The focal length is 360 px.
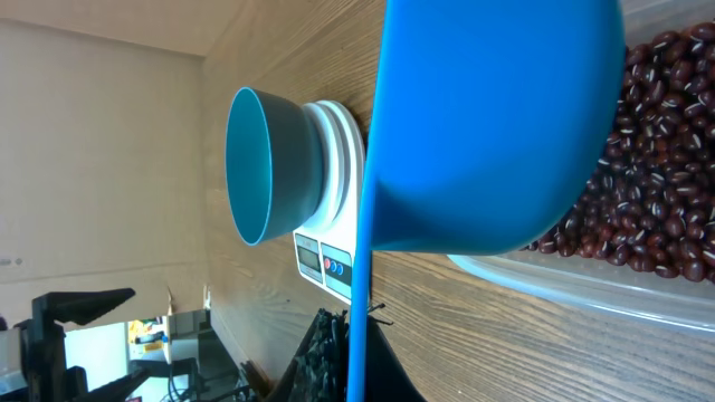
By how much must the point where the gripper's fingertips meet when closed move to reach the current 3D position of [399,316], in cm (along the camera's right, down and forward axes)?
(4.3, 7.6, 24.9)

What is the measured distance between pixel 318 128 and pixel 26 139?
3.018 feet

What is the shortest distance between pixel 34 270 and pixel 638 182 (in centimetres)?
122.8

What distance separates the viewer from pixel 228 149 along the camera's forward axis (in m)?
0.440

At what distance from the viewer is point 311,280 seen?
475 millimetres

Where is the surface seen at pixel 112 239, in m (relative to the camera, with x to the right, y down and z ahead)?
(-0.681, 0.112, 1.011)

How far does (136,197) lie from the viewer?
40.73 inches

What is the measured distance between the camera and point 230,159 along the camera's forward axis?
444mm

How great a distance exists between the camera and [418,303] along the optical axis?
1.050 feet

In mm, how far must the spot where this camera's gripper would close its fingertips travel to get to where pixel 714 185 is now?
146

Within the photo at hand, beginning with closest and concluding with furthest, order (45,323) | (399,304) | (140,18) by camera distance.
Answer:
(399,304) < (45,323) < (140,18)

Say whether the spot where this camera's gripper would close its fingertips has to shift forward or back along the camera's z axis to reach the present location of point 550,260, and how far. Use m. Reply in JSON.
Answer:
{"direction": "forward", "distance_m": 0.088}

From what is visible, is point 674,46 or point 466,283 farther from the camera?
point 466,283

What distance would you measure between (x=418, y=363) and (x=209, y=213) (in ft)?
2.917

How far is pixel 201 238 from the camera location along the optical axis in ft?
3.700

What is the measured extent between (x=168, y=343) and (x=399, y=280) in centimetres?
451.8

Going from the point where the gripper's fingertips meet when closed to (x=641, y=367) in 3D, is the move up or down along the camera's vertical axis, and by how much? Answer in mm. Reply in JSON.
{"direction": "down", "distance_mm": 50}

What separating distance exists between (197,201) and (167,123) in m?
0.248

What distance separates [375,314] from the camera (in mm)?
376

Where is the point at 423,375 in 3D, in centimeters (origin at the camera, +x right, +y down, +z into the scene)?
(6.1, 15.5, 31.8)

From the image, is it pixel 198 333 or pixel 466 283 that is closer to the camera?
pixel 466 283

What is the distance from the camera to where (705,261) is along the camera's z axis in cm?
13.2

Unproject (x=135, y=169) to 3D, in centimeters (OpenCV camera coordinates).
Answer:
(-62.1, -8.6, 102.3)

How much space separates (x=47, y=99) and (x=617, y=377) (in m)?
1.190

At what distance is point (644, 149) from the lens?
0.157 m

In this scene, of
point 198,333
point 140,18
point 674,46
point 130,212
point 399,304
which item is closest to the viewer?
point 674,46

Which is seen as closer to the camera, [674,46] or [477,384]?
[674,46]
